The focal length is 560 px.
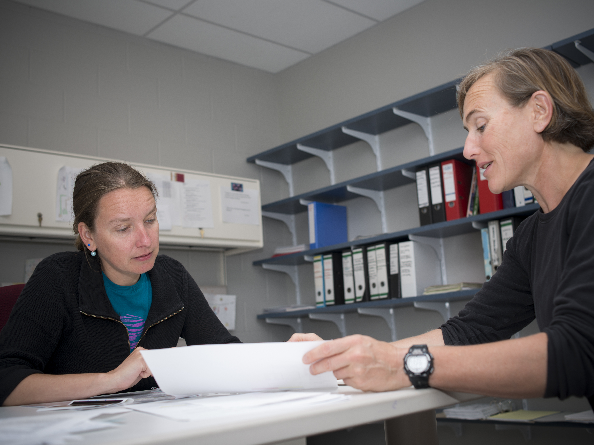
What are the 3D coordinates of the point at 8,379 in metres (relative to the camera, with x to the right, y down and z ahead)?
(-0.62, 0.33, 1.20)

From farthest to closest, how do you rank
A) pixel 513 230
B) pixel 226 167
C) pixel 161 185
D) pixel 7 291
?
pixel 226 167 > pixel 161 185 > pixel 513 230 > pixel 7 291

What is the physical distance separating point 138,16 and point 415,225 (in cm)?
198

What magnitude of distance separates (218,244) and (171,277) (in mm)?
1425

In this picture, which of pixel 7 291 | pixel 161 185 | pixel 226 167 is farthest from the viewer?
pixel 226 167

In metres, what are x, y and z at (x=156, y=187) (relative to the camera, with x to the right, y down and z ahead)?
(-0.65, -0.16, 2.58)

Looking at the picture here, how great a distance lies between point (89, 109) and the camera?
10.3 ft

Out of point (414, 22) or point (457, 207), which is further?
point (414, 22)

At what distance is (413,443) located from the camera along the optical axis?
1.07 m

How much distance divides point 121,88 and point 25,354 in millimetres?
2348

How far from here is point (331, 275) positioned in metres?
3.15

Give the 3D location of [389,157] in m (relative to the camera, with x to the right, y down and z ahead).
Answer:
(0.54, -0.38, 3.27)

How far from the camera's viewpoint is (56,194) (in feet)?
8.44

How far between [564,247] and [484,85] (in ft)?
1.35

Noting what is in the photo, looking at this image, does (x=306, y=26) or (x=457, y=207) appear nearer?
(x=457, y=207)

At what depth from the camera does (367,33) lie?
3.49m

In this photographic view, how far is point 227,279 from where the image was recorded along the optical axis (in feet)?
11.5

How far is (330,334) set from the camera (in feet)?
11.6

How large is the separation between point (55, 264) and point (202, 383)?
74 centimetres

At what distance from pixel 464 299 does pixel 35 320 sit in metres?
2.02

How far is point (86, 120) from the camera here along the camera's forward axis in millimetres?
3121

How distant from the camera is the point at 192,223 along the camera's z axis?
9.95 feet
